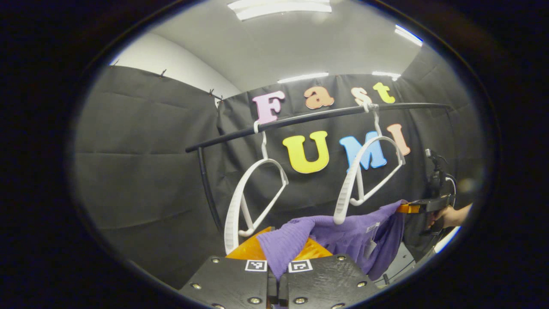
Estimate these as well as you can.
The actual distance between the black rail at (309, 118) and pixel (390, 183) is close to 90 centimetres.
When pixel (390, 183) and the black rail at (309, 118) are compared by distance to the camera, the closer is the black rail at (309, 118).
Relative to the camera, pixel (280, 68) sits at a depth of 221 centimetres.
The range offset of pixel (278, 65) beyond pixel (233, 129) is 95 centimetres.
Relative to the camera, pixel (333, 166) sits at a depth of 87 centimetres.
